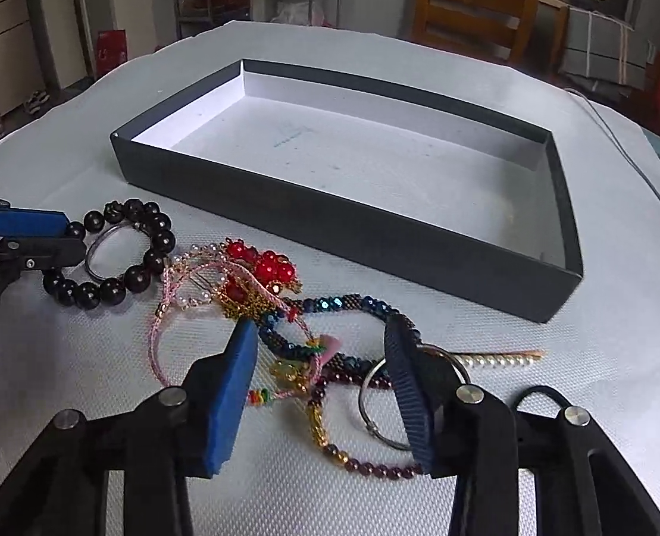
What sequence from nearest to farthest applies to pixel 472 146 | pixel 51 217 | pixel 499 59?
1. pixel 51 217
2. pixel 472 146
3. pixel 499 59

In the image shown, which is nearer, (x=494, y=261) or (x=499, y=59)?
(x=494, y=261)

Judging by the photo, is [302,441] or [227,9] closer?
[302,441]

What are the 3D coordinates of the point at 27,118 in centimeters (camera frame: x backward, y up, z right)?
(-196.8, 113.1, -240.0)

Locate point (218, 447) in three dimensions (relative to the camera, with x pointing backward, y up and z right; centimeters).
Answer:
(-6.8, -3.8, -2.3)

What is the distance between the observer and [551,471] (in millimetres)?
58

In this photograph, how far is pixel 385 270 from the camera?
19.4cm

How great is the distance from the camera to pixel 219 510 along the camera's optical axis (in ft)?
0.373

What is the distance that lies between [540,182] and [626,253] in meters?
0.094

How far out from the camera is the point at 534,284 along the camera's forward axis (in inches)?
6.29

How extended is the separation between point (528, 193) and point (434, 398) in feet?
0.767

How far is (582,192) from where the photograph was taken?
267mm

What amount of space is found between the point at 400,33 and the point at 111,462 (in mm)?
1447

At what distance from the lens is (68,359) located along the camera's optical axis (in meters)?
0.146

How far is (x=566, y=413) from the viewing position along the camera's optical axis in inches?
2.63

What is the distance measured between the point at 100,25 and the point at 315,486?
2.708 m

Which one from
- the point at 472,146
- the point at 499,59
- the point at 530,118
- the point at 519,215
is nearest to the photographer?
the point at 519,215

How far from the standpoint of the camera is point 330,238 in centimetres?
19.3

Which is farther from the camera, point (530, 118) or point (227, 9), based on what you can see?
point (227, 9)

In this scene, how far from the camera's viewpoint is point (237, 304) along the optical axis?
0.171 meters

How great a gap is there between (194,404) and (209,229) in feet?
0.500

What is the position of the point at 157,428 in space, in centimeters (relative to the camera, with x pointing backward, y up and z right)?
(-6.5, -3.4, -3.5)

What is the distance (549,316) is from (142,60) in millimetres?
599
